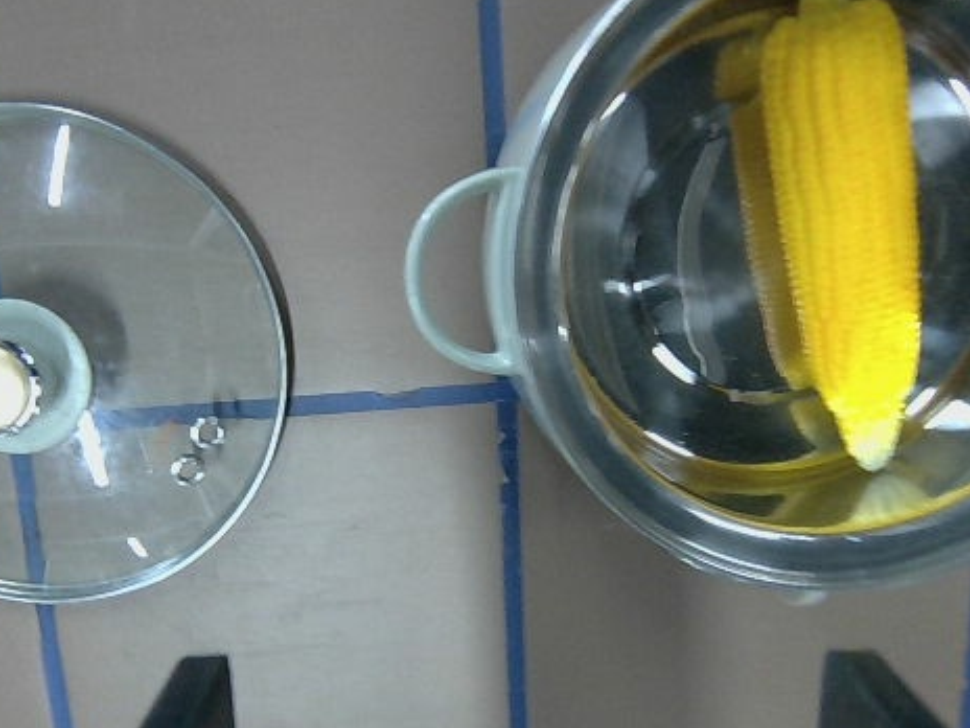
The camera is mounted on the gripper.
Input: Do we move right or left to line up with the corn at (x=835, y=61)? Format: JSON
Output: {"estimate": "right"}
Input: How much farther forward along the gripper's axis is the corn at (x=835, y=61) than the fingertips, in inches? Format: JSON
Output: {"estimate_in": 9.0}
